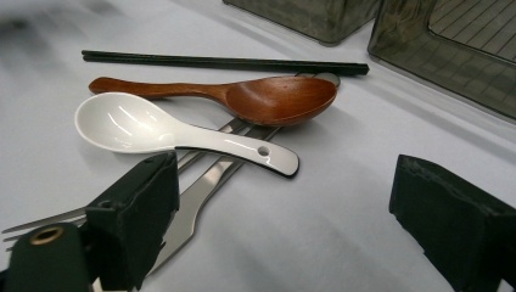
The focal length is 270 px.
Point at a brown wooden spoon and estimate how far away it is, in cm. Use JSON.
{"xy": [276, 101], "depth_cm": 15.2}
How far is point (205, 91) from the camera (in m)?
0.169
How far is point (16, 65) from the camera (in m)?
0.243
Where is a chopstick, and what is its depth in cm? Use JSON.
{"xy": [345, 69], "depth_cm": 18.6}
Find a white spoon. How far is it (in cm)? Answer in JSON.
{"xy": [122, 123], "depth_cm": 16.2}
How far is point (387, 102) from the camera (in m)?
0.172
